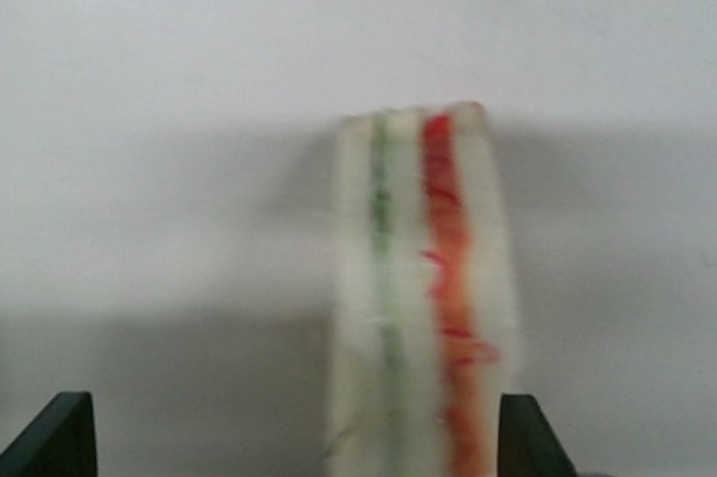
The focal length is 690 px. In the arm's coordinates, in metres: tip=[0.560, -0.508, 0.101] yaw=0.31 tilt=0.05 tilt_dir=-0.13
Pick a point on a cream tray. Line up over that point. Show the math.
Cream tray: at (136, 191)
Going straight down, the gripper lands at: (308, 280)
Offset right in the image ≈ -0.059 m
Offset up in the image ≈ 0.035 m
Image right, in the arm's axes = (cos(yaw), sin(yaw)) = (cos(0.31), sin(0.31)) = (0.952, 0.305)
Image up, in the arm's axes = (-sin(yaw), cos(yaw)) = (-0.305, 0.952)
Move = offset right · image right + offset up · image up = -0.059 · (0.952, 0.305) + 0.035 · (-0.305, 0.952) = (-0.067, 0.015) m
Goal = tip + move = (0.560, -0.508) + (-0.067, 0.015) = (0.493, -0.493) m
Length of the move = √((-0.067)² + 0.015²) = 0.069 m
Lined up before the move (within 0.02 m)? 0.069 ≥ 0.02, so no
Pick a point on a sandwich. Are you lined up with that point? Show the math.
Sandwich: at (420, 349)
Going straight down, the gripper lands at: (308, 280)
Offset right in the image ≈ 0.031 m
Offset up in the image ≈ 0.005 m (measured in the arm's xy plane; from this camera angle, the point appears below the landing spot)
Image right, in the arm's axes = (cos(yaw), sin(yaw)) = (cos(0.31), sin(0.31)) = (0.952, 0.305)
Image up, in the arm's axes = (-sin(yaw), cos(yaw)) = (-0.305, 0.952)
Move = offset right · image right + offset up · image up = 0.031 · (0.952, 0.305) + 0.005 · (-0.305, 0.952) = (0.028, 0.014) m
Goal = tip + move = (0.560, -0.508) + (0.028, 0.014) = (0.588, -0.494) m
Length of the move = √(0.028² + 0.014²) = 0.031 m
Lined up (within 0.02 m)? 0.031 ≥ 0.02, so no
